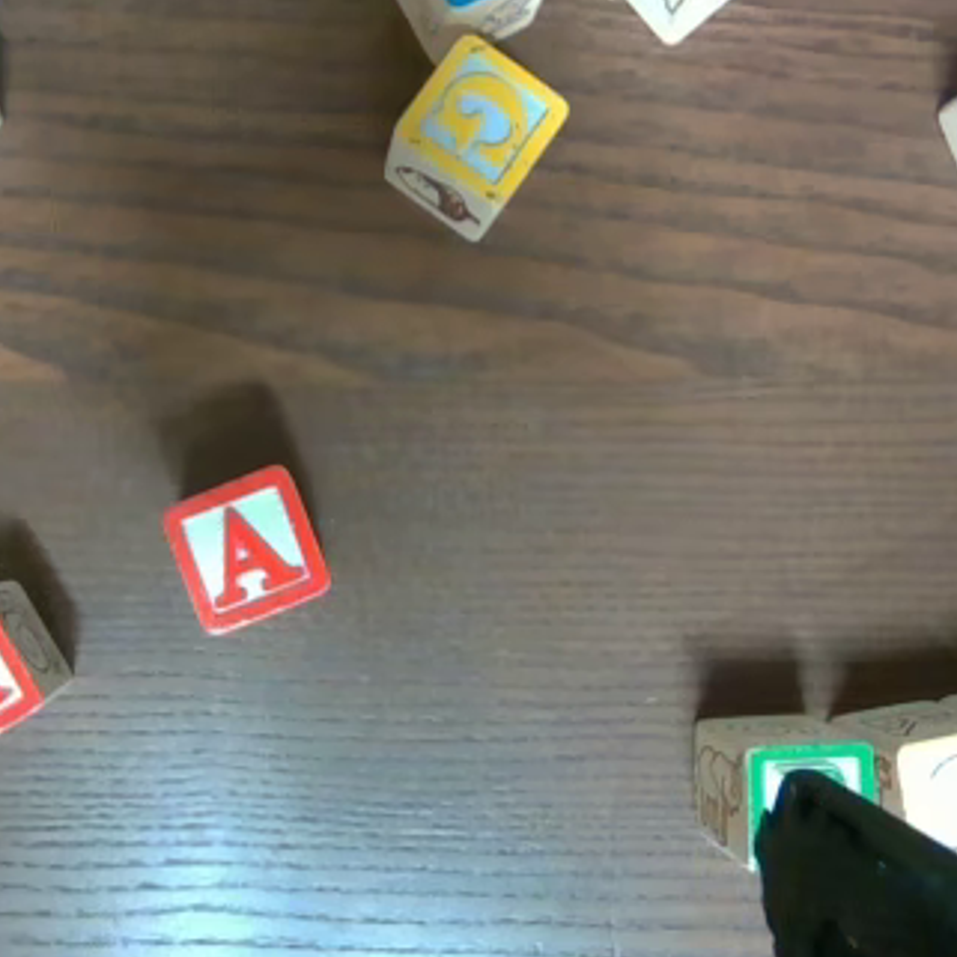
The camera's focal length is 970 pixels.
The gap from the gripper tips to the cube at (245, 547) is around 0.123 m.
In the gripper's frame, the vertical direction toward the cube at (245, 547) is down.
